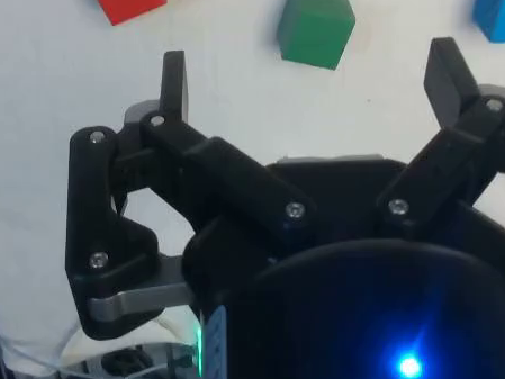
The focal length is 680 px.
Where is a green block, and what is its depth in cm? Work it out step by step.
Position in the image: (317, 24)
Edges: (282, 19), (350, 34)
Size in pixels = sqrt((350 - 282)^2 + (34 - 19)^2) = 70 px
Actual size: about 6.2 cm
Depth = focal length * actual size / size in pixels = 680 * 6.2 / 70 = 60.2 cm
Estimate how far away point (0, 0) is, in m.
0.60
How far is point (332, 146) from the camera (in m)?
0.70
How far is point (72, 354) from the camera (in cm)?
91.7
